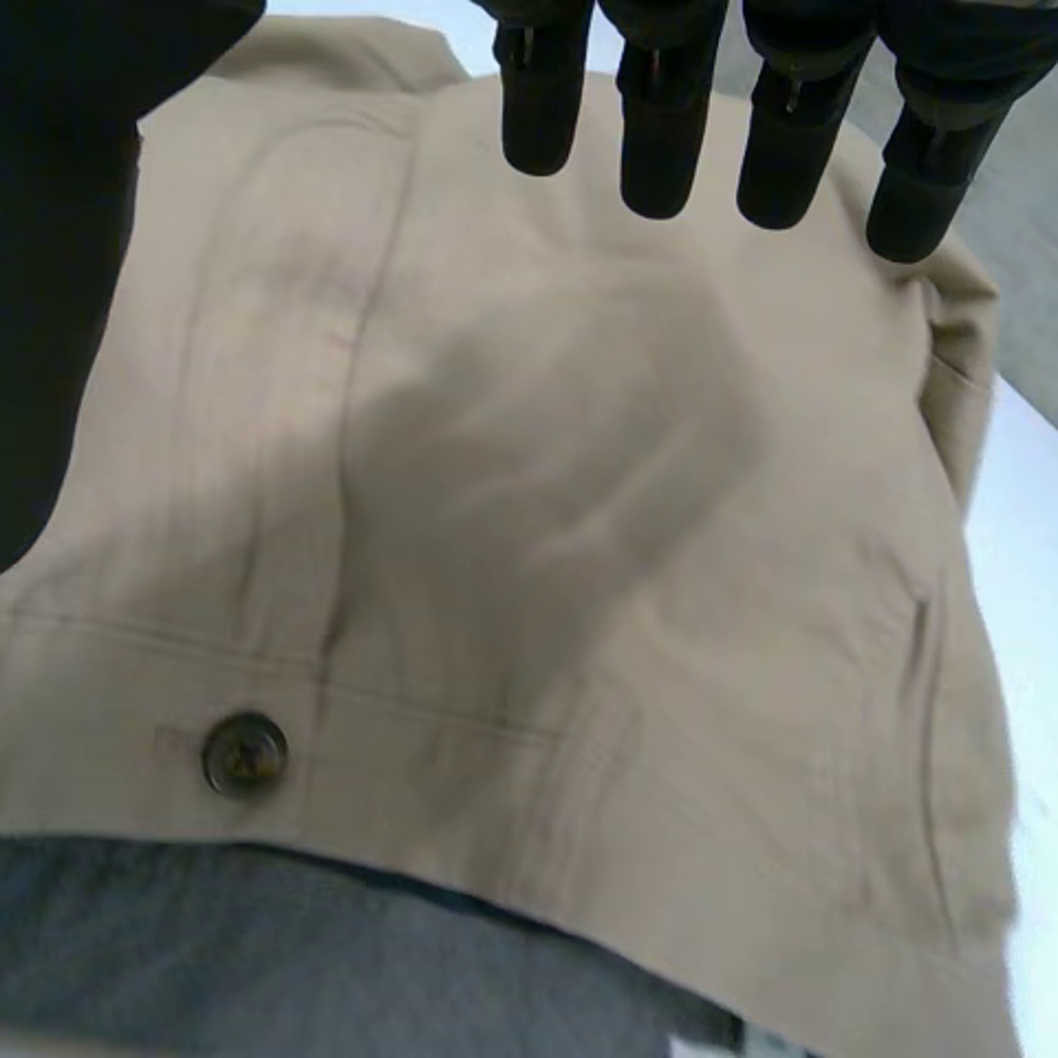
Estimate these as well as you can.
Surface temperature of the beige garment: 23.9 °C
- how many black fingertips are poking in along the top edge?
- Four
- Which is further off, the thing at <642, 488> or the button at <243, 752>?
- The thing at <642, 488>.
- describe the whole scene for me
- A beige garment with a dark button near its hem fills most of the view, lying over a pale surface. Blue-grey fabric shows along the bottom edge. Black gripper fingers reach in from the top, with another large black part at the left.
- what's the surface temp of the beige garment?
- The beige garment's surface temperature is 23.9 °C.
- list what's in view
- Beige garment, dark button, blue-grey fabric, black gripper fingers
